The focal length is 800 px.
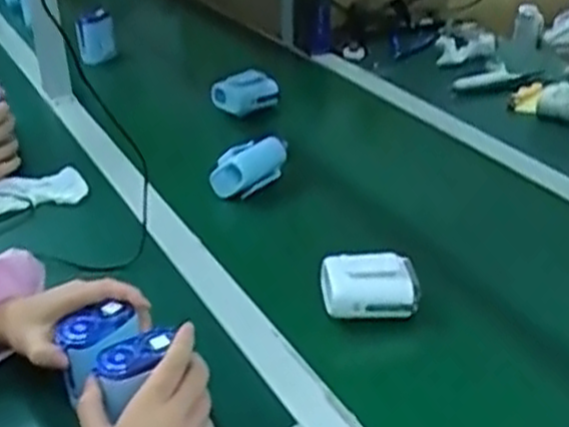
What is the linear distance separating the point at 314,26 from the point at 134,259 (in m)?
0.73

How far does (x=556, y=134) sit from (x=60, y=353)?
2.679 feet

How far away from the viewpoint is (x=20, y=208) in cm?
100.5

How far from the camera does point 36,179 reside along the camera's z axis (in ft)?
3.46

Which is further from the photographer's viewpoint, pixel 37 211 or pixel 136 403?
pixel 37 211

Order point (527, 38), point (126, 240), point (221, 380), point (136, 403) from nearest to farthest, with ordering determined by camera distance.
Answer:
1. point (136, 403)
2. point (221, 380)
3. point (126, 240)
4. point (527, 38)

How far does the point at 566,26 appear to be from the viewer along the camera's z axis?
1650 millimetres

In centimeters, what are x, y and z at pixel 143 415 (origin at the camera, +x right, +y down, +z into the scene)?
(-10.1, 14.4, 57.2)

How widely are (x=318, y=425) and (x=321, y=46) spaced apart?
880 mm

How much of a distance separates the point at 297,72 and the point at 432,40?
0.808ft

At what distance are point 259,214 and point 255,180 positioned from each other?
0.151ft

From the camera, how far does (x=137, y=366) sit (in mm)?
592

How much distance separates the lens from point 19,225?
961 millimetres

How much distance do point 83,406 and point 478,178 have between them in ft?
2.17

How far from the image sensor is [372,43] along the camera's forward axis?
1424mm

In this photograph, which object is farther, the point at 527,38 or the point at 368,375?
the point at 527,38

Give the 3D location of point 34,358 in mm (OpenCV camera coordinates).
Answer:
(-199, 115, 634)

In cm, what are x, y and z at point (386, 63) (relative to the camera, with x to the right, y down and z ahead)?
(16.9, -24.9, 133.8)

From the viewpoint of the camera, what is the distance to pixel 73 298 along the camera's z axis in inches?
25.75

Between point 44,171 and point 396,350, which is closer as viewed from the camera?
point 396,350

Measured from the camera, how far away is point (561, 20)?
1.69 meters

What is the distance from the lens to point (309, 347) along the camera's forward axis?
76.3cm

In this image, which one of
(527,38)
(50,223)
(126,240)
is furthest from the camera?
(527,38)
